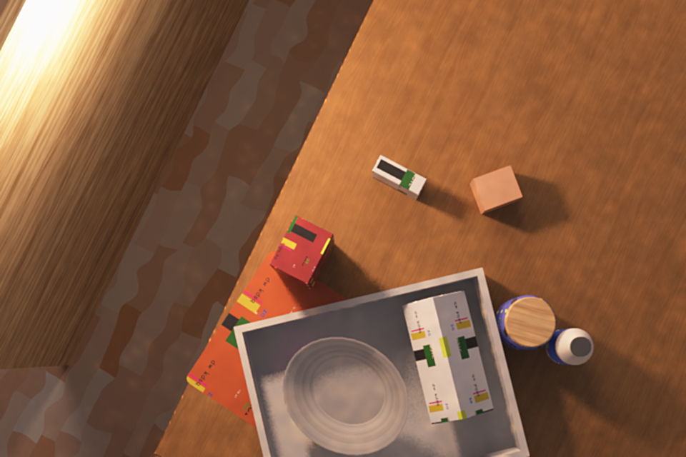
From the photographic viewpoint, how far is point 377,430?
195.6cm

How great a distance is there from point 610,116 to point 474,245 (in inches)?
12.16

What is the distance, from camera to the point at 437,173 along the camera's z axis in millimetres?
2070

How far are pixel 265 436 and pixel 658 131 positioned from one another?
0.808 m

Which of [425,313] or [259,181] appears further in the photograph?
[259,181]

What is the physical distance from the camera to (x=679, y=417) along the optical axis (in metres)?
2.030

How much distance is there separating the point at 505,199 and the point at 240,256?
938 mm

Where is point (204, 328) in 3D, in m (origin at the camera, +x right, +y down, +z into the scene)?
(-0.306, 0.221, 2.785)

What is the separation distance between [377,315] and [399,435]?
19.6 cm

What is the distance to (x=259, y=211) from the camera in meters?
2.809

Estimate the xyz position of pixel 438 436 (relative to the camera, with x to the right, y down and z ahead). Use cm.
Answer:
(15.3, 33.4, 202.6)

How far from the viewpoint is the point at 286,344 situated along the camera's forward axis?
6.698 ft

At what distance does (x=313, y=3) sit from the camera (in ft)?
9.360

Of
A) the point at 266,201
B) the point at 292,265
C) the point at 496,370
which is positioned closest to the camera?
the point at 292,265

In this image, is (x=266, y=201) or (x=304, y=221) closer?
(x=304, y=221)

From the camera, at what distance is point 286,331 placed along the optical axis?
2.043 meters

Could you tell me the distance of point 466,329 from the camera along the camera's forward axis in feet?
6.494
